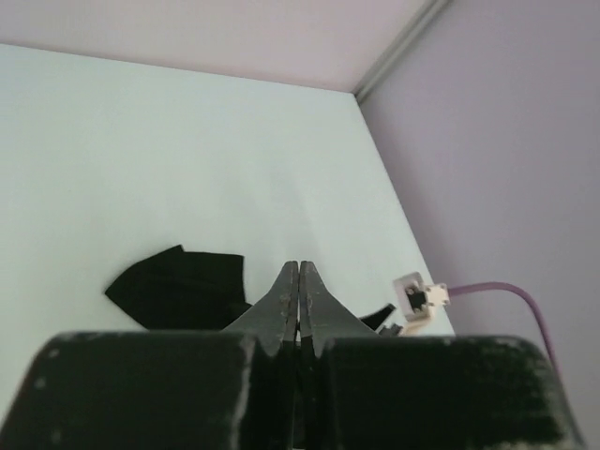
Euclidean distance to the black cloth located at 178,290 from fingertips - 37 centimetres
